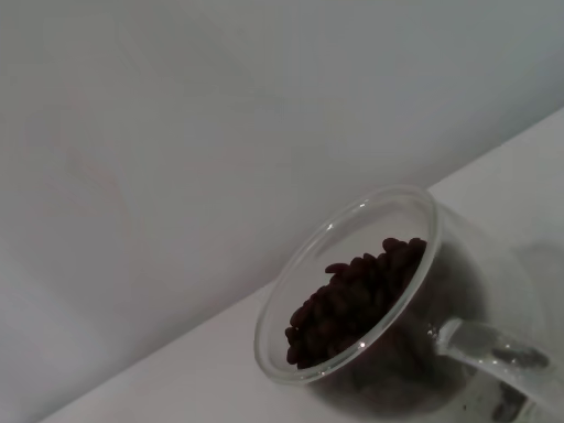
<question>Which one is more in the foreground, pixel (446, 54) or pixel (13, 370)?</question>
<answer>pixel (446, 54)</answer>
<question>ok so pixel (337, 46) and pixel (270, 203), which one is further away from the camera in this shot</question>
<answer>pixel (270, 203)</answer>
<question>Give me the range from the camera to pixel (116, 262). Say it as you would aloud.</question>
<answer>four hundred ninety-three millimetres</answer>
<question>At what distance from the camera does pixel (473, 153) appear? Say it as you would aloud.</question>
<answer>four hundred forty millimetres</answer>
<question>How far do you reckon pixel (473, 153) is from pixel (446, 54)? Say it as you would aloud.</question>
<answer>seventy-five millimetres</answer>
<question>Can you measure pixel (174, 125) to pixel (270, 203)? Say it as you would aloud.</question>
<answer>eighty-seven millimetres</answer>
